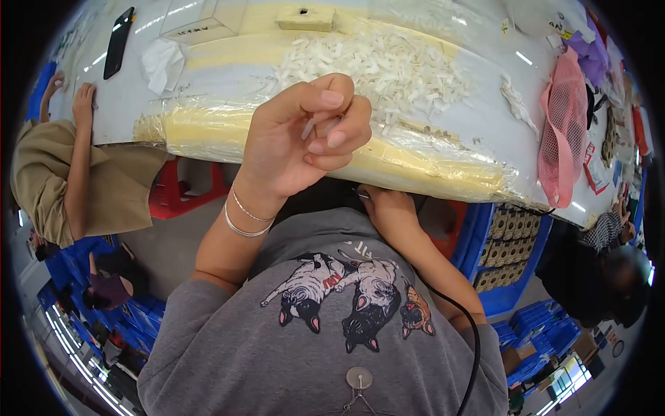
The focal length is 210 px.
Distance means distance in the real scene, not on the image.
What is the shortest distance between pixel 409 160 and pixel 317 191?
0.232 metres

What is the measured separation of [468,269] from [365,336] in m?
0.497

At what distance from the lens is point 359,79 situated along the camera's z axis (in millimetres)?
198

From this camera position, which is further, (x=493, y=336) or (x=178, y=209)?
(x=178, y=209)

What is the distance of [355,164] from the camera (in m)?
0.250

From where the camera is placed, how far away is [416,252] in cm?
32.1

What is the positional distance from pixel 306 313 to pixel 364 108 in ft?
0.625

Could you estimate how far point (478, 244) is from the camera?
1.632 feet

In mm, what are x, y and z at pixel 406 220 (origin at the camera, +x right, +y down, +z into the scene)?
(114, 13, 326)

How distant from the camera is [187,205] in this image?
2.201 feet

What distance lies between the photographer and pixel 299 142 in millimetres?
184

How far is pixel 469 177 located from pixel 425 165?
73 mm

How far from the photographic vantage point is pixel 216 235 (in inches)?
9.65

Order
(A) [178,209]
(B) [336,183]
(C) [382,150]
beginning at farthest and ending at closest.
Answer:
(A) [178,209]
(B) [336,183]
(C) [382,150]

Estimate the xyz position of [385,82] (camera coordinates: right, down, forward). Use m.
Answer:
(0.057, -0.146, 0.204)

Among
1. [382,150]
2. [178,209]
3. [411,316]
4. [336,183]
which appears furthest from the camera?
[178,209]

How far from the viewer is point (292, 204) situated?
1.470 feet

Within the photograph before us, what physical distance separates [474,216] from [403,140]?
0.441 metres

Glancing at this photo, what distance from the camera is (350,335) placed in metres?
0.186

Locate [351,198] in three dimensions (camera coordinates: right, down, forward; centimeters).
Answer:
(3.3, -2.5, 40.7)

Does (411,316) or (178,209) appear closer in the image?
(411,316)

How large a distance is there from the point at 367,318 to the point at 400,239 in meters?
0.160
